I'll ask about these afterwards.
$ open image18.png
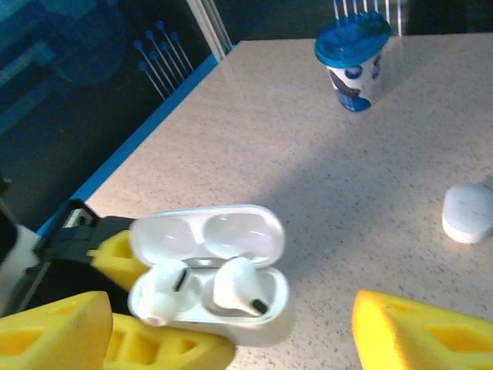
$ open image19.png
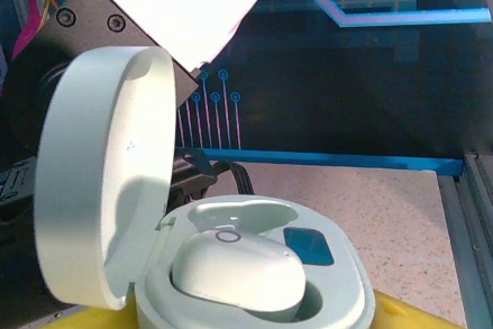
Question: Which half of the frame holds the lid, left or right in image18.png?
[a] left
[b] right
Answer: b

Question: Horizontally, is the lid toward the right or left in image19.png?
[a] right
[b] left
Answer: b

